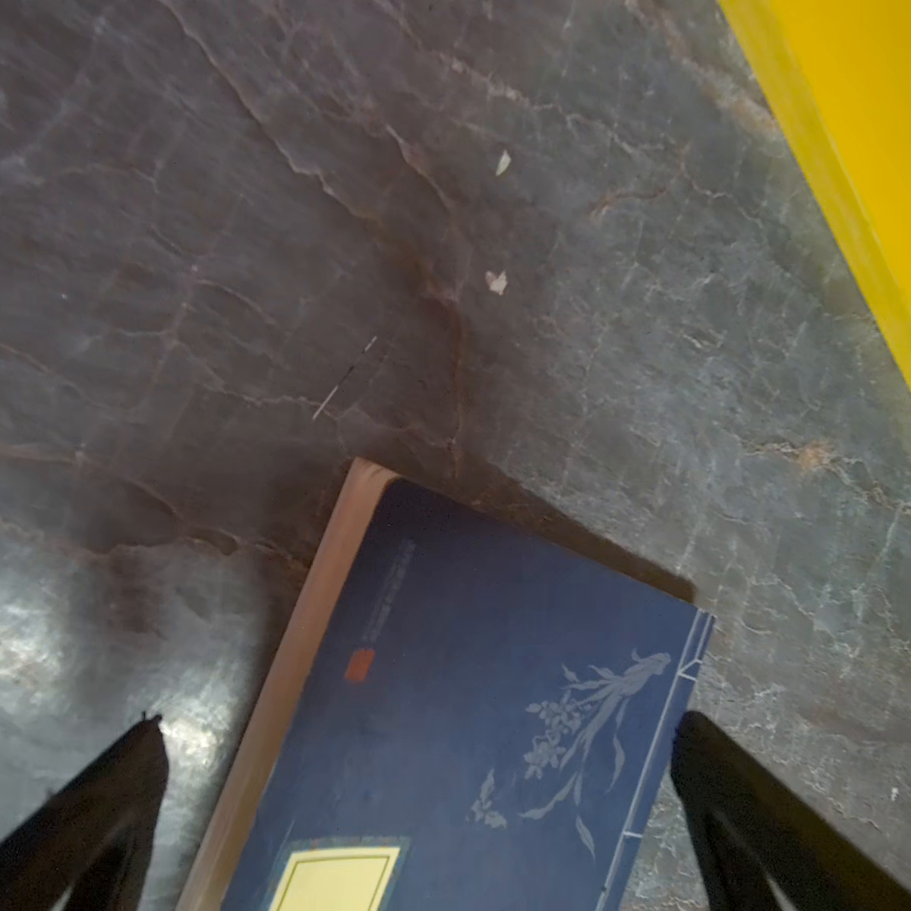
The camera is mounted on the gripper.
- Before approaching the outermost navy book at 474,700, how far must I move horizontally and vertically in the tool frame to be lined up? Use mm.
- right by 15 mm and down by 25 mm
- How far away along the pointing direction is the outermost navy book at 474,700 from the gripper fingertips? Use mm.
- 30 mm
